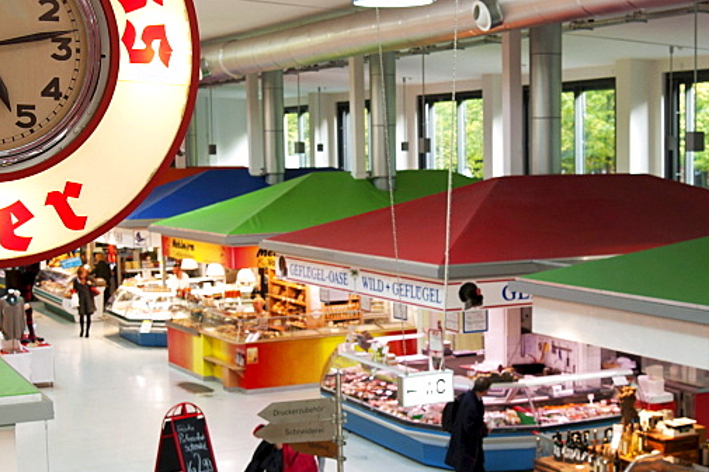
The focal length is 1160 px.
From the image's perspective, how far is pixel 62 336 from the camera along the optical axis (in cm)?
2497

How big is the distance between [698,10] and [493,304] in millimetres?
4969

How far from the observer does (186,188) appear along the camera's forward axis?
74.4 feet

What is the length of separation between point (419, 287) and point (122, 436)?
573 cm

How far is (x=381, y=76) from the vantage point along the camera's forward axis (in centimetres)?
1730

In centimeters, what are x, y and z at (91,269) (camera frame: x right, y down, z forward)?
(-649, 83, 2925)

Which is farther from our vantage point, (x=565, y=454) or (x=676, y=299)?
(x=565, y=454)

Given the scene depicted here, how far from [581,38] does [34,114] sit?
17529 mm

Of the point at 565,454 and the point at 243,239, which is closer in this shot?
the point at 565,454

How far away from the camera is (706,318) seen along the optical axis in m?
8.26

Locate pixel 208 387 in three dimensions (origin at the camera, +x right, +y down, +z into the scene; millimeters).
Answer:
(-2366, 2459, 19026)

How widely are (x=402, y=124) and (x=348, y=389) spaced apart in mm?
16892

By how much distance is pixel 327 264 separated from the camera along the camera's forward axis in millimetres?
13630

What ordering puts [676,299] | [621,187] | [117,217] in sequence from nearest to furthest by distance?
[117,217]
[676,299]
[621,187]

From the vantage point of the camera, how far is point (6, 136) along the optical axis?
2.59 metres

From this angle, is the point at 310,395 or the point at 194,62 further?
the point at 310,395

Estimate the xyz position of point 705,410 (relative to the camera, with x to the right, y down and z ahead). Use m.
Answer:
(4.41, 2.20, 14.36)

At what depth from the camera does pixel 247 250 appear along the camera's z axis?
20.7 m

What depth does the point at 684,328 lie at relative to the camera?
8.68 metres

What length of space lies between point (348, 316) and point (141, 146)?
1761 cm

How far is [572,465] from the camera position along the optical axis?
1109cm

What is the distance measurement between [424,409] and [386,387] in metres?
1.63

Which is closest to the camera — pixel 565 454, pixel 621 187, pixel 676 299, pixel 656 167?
pixel 676 299
